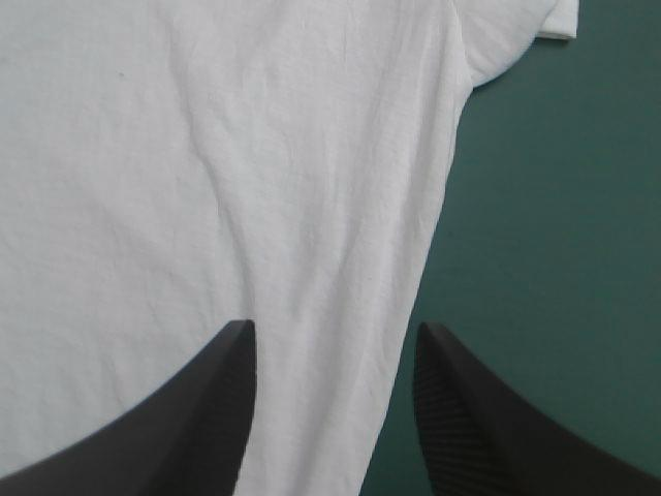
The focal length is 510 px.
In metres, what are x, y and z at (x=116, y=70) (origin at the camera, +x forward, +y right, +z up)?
(0.283, -0.117, 0.084)

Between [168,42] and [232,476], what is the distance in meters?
0.242

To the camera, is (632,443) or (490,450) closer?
(490,450)

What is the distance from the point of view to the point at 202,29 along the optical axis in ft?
0.933

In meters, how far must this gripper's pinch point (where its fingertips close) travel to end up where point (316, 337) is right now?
0.154

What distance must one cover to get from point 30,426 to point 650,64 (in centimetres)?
38.5

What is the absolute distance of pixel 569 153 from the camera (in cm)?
27.8

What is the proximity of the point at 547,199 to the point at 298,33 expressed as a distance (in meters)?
0.164

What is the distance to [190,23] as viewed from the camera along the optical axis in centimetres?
28.4

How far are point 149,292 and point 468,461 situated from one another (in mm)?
228

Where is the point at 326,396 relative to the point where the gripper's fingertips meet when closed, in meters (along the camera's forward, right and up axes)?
(0.149, -0.003, -0.059)

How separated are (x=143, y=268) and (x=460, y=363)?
22.0 centimetres

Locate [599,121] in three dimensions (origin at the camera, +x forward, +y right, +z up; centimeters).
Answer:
(27.9, 14.6, 5.6)

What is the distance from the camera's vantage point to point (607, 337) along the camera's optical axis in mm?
269

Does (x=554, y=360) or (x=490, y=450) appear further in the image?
(x=554, y=360)

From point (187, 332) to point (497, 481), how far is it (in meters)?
0.229

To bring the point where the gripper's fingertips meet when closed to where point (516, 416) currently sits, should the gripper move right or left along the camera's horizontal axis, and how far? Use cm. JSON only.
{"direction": "right", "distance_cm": 2.8}

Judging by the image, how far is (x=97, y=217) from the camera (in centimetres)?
28.0

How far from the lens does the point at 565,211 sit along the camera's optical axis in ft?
0.903

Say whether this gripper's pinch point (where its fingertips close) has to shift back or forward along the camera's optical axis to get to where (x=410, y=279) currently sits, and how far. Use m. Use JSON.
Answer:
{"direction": "forward", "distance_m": 0.152}

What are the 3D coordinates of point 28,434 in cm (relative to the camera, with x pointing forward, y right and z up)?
(27.2, -15.9, -11.1)

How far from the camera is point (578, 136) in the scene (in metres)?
0.278

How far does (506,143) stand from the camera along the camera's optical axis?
28.0cm

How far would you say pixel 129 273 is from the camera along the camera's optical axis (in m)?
0.277

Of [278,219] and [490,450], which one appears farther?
[278,219]
